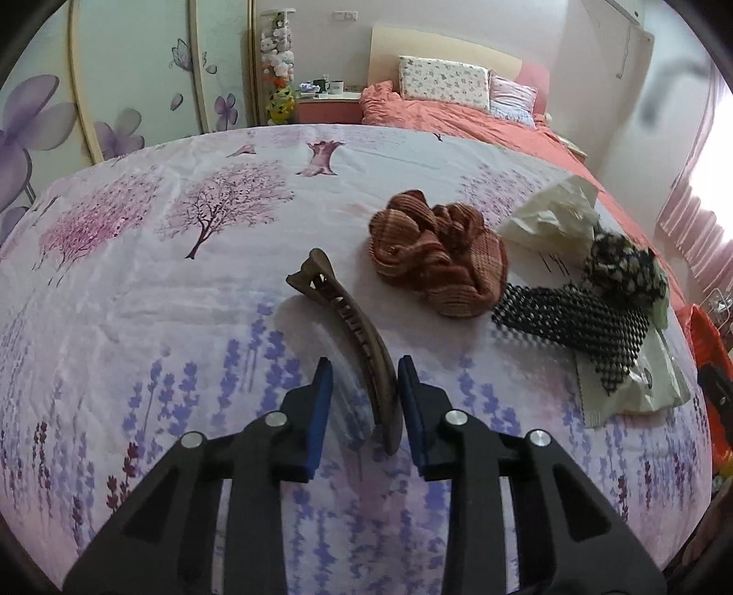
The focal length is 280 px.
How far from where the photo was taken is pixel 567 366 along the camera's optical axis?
0.139m

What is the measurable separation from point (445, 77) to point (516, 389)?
6.840 ft

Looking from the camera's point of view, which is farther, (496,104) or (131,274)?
(496,104)

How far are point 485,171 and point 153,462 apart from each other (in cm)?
39.4

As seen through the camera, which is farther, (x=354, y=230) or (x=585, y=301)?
(x=354, y=230)

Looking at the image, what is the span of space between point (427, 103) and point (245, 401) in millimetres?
1865

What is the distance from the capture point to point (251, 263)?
0.557 ft

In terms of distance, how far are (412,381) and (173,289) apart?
6.09 inches

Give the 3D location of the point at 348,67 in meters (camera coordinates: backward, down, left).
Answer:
(-1.559, -1.707, 0.119)

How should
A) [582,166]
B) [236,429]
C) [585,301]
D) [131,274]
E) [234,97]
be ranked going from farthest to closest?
[234,97] > [582,166] > [131,274] > [585,301] > [236,429]

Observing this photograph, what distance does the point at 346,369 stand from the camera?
0.434ft

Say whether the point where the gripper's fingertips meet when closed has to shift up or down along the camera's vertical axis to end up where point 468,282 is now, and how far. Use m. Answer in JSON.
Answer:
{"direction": "up", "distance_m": 0.043}

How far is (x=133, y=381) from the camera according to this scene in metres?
0.111

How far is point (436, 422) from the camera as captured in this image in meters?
0.077

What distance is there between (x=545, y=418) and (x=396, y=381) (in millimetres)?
91

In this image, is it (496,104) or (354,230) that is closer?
(354,230)

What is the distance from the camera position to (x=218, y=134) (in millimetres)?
333

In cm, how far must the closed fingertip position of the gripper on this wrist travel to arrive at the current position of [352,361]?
0.9

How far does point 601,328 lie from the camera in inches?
4.90

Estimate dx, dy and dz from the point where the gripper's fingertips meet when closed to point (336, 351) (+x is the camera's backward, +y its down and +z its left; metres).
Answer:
(-0.007, -0.009, 0.014)

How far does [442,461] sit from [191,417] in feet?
0.369

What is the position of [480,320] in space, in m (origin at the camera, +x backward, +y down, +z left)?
(-0.156, 0.013, -0.068)

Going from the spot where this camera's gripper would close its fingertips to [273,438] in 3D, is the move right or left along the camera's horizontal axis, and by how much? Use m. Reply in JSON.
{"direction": "left", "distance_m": 0.024}

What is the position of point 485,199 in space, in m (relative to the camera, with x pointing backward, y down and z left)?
(-0.247, -0.098, -0.118)

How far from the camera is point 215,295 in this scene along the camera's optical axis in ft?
0.497

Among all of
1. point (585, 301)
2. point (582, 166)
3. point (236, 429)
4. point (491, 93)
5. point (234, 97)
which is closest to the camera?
point (236, 429)

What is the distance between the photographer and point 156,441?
95mm
